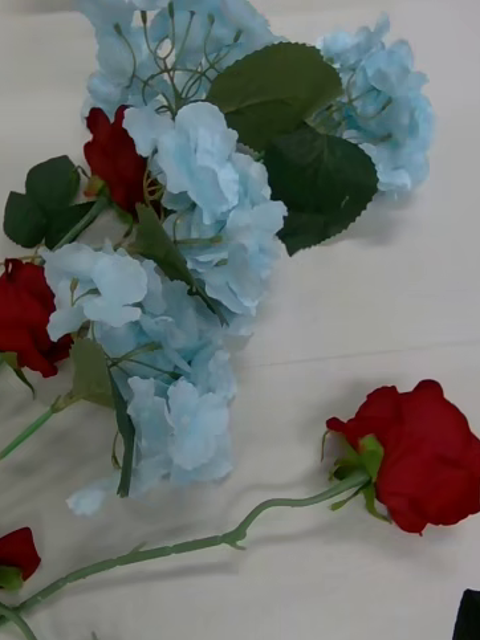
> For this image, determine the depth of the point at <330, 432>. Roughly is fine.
About 34 centimetres.
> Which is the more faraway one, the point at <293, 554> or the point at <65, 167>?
The point at <65, 167>.
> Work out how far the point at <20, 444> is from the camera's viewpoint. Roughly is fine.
About 34 centimetres.
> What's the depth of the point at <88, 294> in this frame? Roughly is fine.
About 28 centimetres.
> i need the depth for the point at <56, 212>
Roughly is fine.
About 42 centimetres.
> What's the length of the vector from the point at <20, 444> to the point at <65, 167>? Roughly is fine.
About 23 centimetres.
